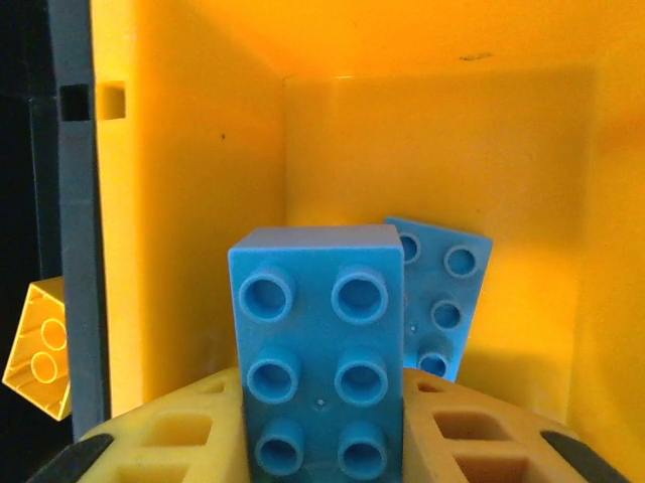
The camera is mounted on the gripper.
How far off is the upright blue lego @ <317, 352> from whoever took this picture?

7.0 cm.

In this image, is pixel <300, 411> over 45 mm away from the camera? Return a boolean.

True

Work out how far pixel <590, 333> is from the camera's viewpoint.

12.0 cm.

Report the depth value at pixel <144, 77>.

7.5 cm.

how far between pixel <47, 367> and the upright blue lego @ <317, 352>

14.4 cm.

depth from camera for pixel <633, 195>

10.4 cm.

